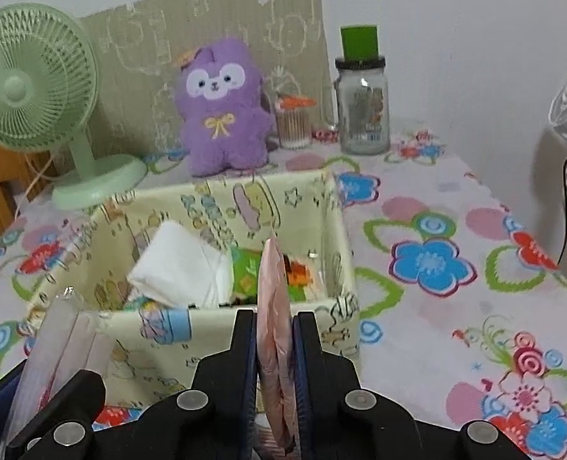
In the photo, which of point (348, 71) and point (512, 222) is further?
point (348, 71)

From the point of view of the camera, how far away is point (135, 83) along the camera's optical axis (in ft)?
2.06

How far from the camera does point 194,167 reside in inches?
22.32

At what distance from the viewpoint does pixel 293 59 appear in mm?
622

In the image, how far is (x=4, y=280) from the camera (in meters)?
0.39

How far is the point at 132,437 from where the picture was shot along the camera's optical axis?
6.4 cm

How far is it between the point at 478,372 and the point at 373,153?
0.38 meters

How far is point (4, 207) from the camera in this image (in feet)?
2.31

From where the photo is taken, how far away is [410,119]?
67.6 centimetres

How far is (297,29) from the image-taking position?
594 millimetres

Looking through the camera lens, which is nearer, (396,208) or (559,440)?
(559,440)

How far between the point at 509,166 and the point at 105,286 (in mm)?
781

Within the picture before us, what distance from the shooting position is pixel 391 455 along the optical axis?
0.202 ft

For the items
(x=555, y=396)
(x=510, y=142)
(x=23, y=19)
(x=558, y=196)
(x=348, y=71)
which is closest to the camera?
(x=555, y=396)

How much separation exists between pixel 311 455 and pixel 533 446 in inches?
8.12

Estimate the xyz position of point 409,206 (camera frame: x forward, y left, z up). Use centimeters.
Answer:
(42.9, -14.1, 2.6)

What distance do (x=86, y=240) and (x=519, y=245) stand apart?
0.39 m

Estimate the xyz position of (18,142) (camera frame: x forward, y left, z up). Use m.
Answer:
(0.454, 0.371, 0.121)

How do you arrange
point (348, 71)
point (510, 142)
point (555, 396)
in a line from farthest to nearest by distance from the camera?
point (510, 142) → point (348, 71) → point (555, 396)

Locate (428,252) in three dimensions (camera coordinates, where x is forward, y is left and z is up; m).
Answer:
(0.356, -0.138, -0.021)

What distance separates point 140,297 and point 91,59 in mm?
326

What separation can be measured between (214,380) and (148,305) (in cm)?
21.9

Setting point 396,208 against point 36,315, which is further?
point 396,208
